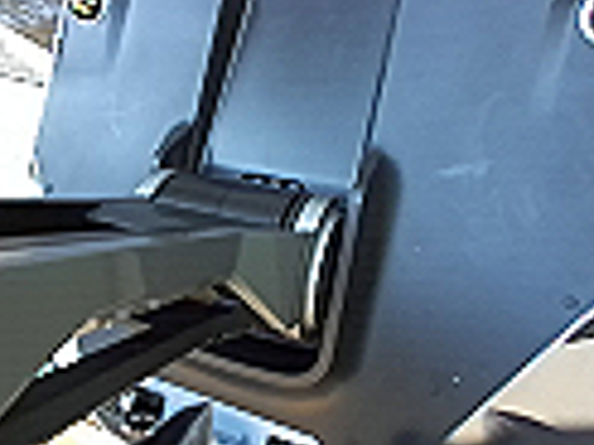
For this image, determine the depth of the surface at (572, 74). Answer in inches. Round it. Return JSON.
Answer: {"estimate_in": 14}
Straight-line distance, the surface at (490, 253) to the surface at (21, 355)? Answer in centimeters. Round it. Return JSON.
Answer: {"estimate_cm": 34}
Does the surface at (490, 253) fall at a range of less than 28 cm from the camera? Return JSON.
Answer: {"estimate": false}
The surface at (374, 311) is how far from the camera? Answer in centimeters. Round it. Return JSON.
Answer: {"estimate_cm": 38}
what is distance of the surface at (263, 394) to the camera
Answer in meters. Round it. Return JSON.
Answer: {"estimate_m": 0.41}
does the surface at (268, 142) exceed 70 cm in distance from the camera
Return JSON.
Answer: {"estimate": false}
